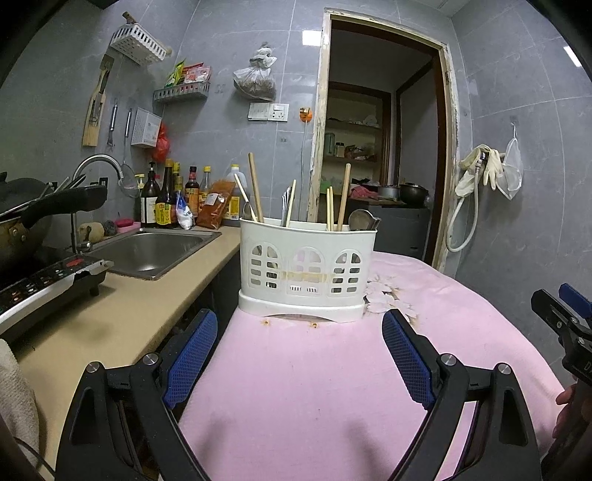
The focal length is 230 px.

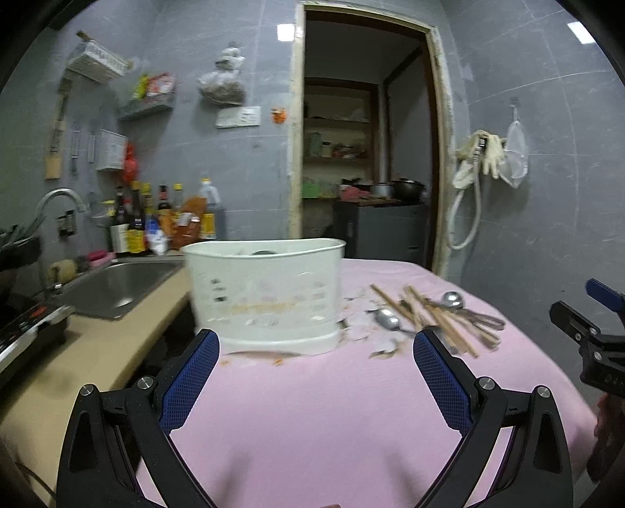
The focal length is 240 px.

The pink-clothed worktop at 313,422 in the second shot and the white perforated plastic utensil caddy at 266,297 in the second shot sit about 5.3 inches from each other.
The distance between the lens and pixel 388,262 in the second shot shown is 25.4 inches.
